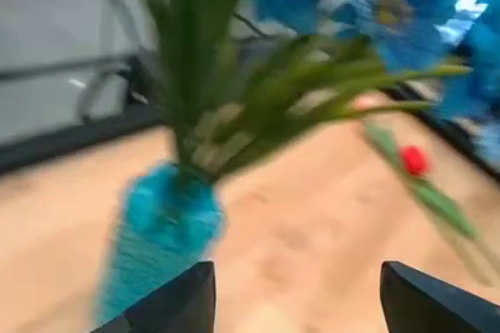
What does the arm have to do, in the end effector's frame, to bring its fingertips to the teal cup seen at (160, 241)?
It's 2.4 inches left, 1.0 inches down and 3.5 inches forward.

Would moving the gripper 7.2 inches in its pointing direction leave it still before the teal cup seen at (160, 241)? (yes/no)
No.

